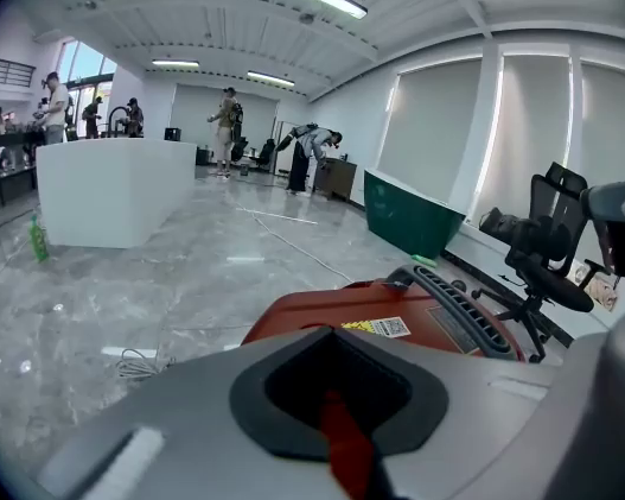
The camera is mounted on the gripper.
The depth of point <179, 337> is 47.0cm.
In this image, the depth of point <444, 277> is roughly 124.3cm.
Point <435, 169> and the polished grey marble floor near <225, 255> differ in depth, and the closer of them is the polished grey marble floor near <225, 255>.
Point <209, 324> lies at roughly 54.6cm from the camera.
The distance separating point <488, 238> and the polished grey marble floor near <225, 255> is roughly 213.1cm.
